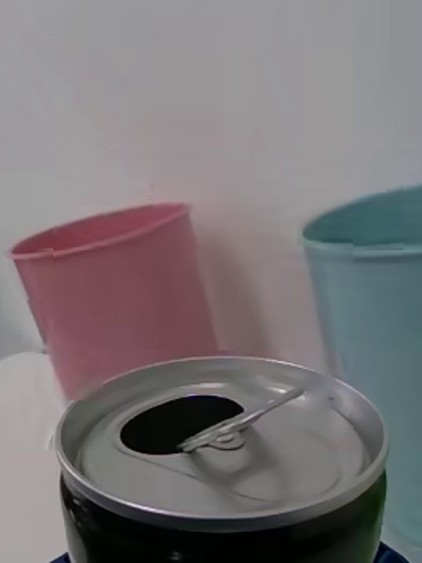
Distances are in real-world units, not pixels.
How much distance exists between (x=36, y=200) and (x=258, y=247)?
1.139 feet

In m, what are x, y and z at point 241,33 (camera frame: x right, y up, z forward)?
(0.024, 0.194, 0.509)

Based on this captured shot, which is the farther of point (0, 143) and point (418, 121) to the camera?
point (0, 143)

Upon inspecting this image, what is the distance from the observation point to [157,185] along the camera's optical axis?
0.64m

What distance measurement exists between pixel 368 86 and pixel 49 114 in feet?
1.28

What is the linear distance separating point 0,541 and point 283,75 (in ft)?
1.46

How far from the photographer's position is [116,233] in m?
0.63

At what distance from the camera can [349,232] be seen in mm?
419

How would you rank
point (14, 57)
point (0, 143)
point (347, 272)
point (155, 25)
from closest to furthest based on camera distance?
point (347, 272) → point (155, 25) → point (14, 57) → point (0, 143)

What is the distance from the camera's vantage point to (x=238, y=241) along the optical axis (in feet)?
1.93

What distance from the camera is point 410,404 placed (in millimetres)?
318

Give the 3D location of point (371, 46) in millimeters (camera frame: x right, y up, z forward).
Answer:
(111, 161, 441)

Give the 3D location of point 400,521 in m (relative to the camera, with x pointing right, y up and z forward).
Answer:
(0.114, -0.144, 0.353)

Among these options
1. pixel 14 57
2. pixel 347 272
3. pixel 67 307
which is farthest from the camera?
pixel 14 57

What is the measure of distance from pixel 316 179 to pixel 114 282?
0.18 meters

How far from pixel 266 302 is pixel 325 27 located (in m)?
0.24

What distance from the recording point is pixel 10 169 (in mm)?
805

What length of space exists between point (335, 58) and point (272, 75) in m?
0.06

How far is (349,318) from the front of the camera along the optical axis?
12.89 inches

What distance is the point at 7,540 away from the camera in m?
0.50

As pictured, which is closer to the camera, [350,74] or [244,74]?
[350,74]

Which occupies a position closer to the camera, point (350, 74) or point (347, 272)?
point (347, 272)

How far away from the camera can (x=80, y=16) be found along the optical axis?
0.62 metres
